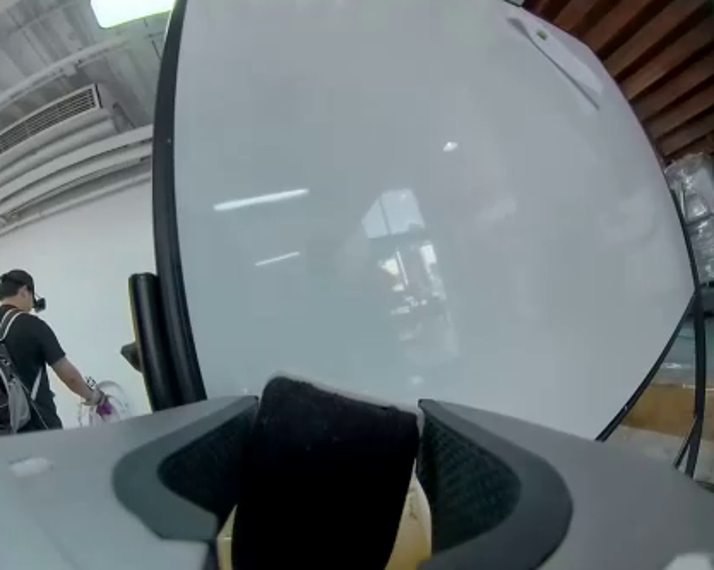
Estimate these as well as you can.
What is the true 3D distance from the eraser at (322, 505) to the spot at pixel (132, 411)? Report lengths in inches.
~86.4 in
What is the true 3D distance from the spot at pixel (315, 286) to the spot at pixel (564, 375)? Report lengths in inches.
~11.4 in
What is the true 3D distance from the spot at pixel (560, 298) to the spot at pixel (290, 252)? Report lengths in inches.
~11.6 in
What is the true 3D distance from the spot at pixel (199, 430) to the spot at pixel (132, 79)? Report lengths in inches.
~92.6 in
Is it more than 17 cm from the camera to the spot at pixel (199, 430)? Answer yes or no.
No.
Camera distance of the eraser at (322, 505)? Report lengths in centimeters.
It's 8.7 cm away.
